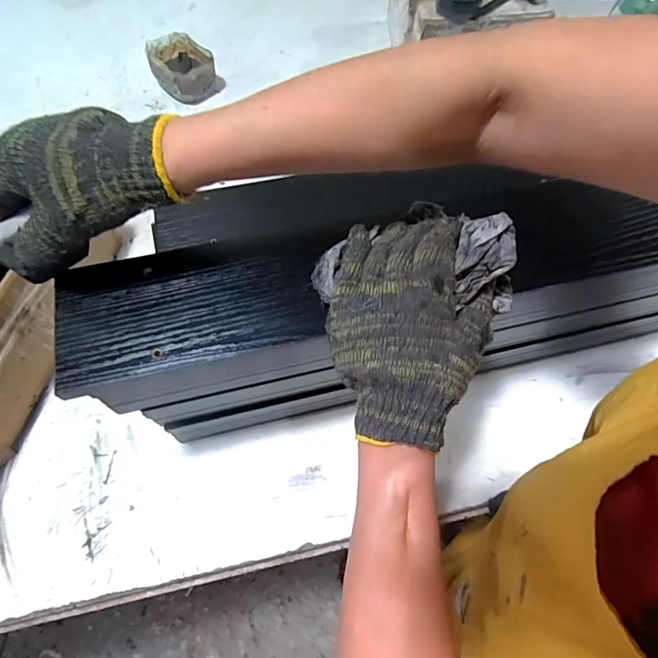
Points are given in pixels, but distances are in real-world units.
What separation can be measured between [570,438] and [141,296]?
46.2 cm

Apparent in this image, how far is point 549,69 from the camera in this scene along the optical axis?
0.769ft

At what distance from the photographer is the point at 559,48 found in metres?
0.23

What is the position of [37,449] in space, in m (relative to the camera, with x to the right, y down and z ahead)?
(-0.309, 0.127, 0.481)

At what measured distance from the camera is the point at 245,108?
0.26 meters

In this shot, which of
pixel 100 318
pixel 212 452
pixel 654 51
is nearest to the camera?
pixel 654 51

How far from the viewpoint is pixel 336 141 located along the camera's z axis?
27.1 centimetres

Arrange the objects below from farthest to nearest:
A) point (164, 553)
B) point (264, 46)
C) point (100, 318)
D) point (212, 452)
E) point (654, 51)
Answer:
1. point (264, 46)
2. point (212, 452)
3. point (164, 553)
4. point (100, 318)
5. point (654, 51)

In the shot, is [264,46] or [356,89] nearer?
[356,89]

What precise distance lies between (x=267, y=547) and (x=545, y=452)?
1.022 ft

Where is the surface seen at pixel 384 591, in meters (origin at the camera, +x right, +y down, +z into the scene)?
(0.032, 0.153, 0.265)

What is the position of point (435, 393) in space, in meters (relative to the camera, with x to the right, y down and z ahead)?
(0.066, 0.040, 0.282)

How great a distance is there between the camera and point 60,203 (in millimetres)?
264

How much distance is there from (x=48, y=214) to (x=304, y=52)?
0.65 metres

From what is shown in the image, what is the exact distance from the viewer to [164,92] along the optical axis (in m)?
0.72

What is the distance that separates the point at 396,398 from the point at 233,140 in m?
0.18

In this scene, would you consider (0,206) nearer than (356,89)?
No

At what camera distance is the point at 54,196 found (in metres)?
0.26

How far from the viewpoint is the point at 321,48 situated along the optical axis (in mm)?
770

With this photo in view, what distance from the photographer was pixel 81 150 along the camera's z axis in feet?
0.85

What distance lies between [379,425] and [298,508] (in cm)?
22.2

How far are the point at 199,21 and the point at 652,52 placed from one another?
82.6 cm

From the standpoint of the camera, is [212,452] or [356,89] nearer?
[356,89]
